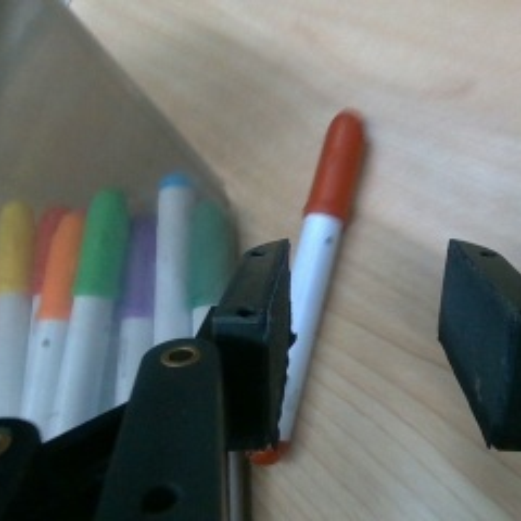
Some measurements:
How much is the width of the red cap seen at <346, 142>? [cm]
1.5 centimetres
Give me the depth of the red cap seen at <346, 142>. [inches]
7.2 inches
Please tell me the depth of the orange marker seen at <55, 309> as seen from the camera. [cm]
17.7 centimetres
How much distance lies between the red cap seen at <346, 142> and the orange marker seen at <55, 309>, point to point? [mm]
127 millimetres
